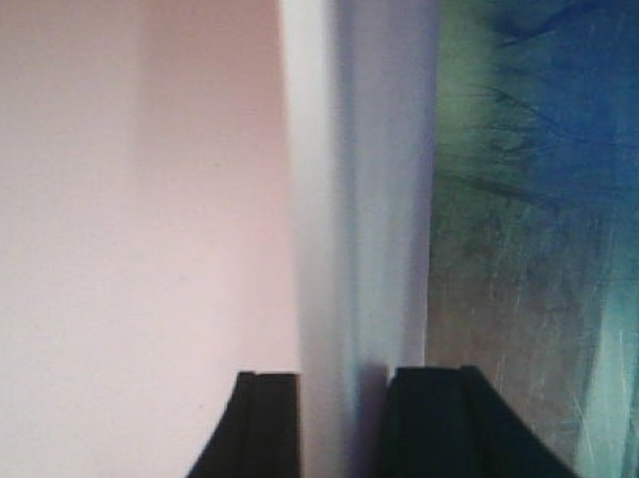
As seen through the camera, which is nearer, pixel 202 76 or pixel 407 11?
pixel 407 11

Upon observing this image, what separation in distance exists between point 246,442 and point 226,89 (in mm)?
124

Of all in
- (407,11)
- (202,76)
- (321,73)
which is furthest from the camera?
(202,76)

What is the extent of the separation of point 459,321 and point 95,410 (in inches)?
5.81

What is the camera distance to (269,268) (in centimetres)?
20.3

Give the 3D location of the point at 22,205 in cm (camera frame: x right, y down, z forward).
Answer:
(-7.9, -0.9, 21.5)

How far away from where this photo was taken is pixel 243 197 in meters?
0.201

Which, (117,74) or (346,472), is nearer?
(346,472)

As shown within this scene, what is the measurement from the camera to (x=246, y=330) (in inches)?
8.04

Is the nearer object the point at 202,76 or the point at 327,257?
the point at 327,257

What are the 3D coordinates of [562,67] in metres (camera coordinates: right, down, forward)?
(0.103, -0.073, 0.328)

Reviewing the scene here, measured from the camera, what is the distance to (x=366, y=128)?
0.317ft

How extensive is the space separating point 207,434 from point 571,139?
19.2 centimetres

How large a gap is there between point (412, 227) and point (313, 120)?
84mm

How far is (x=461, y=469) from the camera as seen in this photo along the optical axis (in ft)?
0.295

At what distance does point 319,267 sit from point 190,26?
13.3 cm

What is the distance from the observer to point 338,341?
0.083 m

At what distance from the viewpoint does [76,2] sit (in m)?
0.204

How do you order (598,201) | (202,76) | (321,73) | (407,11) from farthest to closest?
(598,201)
(202,76)
(407,11)
(321,73)

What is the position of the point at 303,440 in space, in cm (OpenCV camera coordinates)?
(-0.2, 2.2, 8.5)

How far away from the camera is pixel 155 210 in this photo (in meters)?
0.205

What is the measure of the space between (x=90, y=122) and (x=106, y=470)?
0.094 meters

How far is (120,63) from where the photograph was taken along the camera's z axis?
0.203 m
